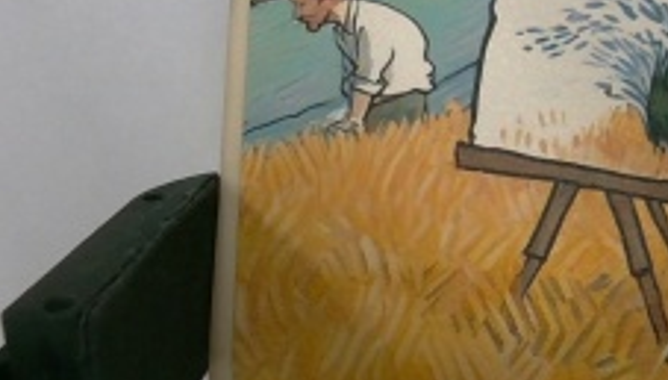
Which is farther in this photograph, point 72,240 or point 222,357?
point 72,240

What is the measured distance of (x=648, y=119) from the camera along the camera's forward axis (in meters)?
0.079

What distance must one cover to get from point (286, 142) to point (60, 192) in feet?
0.309

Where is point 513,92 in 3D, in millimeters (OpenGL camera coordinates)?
(24, 13, -82)

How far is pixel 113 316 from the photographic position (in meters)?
0.067

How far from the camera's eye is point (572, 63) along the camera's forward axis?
0.268ft

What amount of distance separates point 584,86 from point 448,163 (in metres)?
0.021

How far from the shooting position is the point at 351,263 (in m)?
0.083

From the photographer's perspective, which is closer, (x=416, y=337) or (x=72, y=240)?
(x=416, y=337)

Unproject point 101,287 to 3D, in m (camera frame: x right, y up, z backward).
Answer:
(-0.022, -0.009, -0.067)

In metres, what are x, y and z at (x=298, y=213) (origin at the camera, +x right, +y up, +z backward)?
(-0.004, -0.003, -0.085)

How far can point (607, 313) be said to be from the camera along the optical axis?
7.7 centimetres

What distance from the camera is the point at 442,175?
8.2 centimetres

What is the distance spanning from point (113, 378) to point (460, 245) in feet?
0.136

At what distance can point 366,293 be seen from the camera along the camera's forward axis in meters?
0.082

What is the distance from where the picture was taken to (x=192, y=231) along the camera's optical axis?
0.083m

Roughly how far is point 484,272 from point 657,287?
22 mm

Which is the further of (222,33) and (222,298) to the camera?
(222,33)

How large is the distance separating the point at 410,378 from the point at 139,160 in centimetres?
10.3

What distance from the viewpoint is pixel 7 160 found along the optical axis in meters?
0.166
